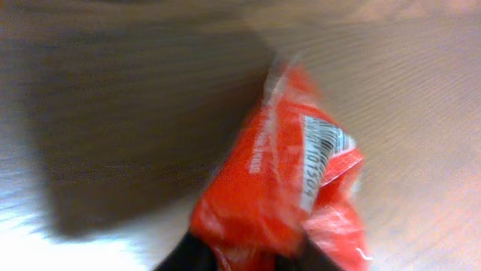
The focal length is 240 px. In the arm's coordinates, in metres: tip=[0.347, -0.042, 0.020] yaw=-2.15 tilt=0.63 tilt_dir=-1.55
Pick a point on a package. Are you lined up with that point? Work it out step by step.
Package: pixel (274, 198)
Where the gripper would land if lowered vertically: (205, 199)
Error right in the picture ≈ -0.001 m
Error up in the picture ≈ 0.018 m
Picture right, in the arm's axes = (cos(yaw), sin(yaw)) = (cos(-2.15), sin(-2.15)) = (-0.547, -0.837)
Picture up, in the arm's axes = (-sin(yaw), cos(yaw)) = (0.837, -0.547)
Move = error right × picture right + error up × picture up = -0.001 × (-0.547, -0.837) + 0.018 × (0.837, -0.547) = (0.016, -0.009) m
New position = tip + move = (0.347, -0.042) + (0.016, -0.009) = (0.363, -0.051) m
Length of the move = √(0.016² + (-0.009)²) = 0.018 m
Lined up (within 0.02 m)? 0.018 < 0.02, so yes
